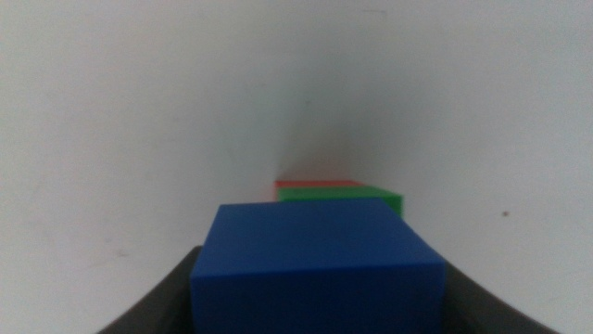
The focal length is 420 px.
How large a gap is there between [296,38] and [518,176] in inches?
6.62

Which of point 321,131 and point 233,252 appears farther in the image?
point 321,131

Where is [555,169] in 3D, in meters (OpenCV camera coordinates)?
(0.165, 0.000, 0.274)

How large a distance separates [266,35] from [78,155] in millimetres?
137

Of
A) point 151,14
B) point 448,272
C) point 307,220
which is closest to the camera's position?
point 448,272

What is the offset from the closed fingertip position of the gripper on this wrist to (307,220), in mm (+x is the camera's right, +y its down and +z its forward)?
(-2, -13, 5)

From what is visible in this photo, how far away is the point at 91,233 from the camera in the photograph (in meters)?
0.261

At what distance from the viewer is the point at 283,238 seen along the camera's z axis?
0.110m

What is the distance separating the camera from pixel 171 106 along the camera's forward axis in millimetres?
260

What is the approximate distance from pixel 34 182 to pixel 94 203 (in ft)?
0.124

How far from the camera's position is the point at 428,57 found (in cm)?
26.7

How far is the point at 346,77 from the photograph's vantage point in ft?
0.868

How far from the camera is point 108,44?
0.843ft

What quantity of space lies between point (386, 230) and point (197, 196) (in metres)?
0.173

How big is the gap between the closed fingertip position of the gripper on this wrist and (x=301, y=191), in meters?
0.116

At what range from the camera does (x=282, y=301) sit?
94 mm

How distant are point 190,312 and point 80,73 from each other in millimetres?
217

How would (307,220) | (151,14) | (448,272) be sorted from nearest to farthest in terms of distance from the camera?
(448,272)
(307,220)
(151,14)

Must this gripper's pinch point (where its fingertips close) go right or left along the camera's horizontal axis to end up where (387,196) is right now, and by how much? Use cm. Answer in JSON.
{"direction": "right", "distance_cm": 4.1}

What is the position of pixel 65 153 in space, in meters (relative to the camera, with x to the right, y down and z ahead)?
(-0.145, -0.010, 0.259)

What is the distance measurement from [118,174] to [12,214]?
0.069 meters

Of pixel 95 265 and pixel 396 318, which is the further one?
pixel 95 265

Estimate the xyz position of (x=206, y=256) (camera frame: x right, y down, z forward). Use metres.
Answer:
(-0.024, 0.022, 0.105)

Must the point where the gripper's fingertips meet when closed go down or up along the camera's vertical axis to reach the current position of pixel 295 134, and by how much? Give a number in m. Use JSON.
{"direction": "up", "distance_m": 0.050}

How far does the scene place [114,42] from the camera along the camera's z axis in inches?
10.13

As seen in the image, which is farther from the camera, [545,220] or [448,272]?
[545,220]

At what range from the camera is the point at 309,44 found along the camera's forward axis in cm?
26.3
